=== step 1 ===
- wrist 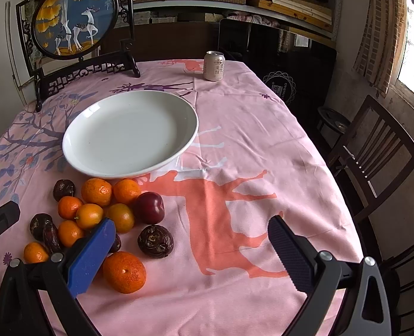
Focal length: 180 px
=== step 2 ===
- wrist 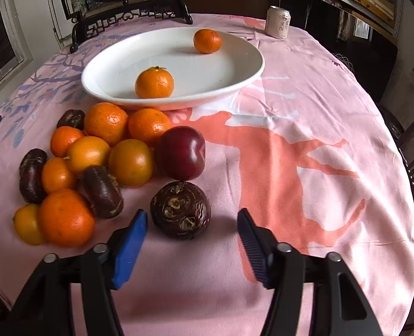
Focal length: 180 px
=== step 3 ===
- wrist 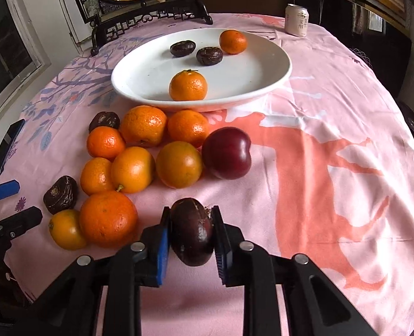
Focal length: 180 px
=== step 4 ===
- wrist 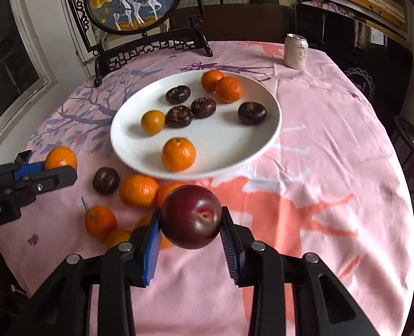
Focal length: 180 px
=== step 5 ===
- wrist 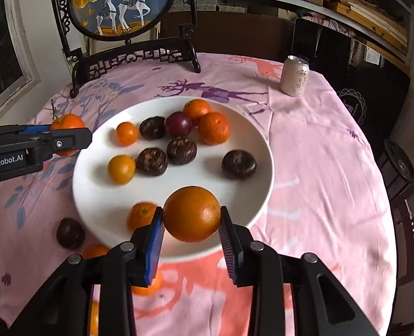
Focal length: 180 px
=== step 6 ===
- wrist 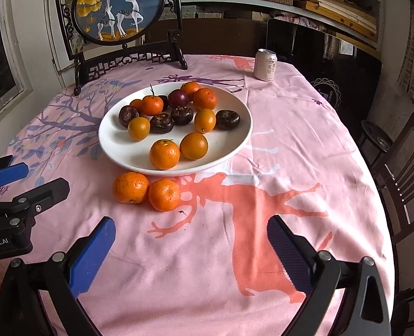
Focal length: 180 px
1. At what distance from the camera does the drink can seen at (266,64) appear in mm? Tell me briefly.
Somewhere near 436mm.
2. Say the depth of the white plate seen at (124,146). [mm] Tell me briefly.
It's roughly 270mm from the lens.
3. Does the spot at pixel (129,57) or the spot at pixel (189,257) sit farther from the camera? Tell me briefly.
Looks like the spot at pixel (129,57).
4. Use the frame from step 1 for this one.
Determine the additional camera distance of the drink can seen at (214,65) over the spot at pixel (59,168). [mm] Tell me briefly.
Roughly 234mm.
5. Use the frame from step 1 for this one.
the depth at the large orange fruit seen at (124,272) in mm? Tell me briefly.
I'd say 141mm.
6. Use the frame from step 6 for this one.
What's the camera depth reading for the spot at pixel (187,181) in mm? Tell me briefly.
241mm.
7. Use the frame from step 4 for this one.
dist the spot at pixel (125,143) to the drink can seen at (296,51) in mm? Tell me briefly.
Roughly 445mm in a straight line.
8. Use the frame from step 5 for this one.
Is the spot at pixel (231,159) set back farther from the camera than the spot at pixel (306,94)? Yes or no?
no
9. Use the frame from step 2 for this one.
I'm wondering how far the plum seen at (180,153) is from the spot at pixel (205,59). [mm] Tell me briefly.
I'd say 199mm.
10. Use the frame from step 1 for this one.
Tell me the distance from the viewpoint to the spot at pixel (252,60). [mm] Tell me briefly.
1068mm or so.
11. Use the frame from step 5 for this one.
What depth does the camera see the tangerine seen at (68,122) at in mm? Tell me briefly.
I'd estimate 121mm.
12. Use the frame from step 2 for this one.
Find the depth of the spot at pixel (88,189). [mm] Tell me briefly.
98mm from the camera.
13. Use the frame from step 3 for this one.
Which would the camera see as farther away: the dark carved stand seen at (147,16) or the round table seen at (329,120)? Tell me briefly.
Probably the dark carved stand.
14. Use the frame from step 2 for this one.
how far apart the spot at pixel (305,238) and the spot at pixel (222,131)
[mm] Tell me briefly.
Approximately 120mm.
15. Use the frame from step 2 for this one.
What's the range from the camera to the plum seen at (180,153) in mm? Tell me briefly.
I'd say 120mm.
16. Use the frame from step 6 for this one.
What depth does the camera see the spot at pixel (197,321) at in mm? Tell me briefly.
The camera is 125mm from the spot at pixel (197,321).
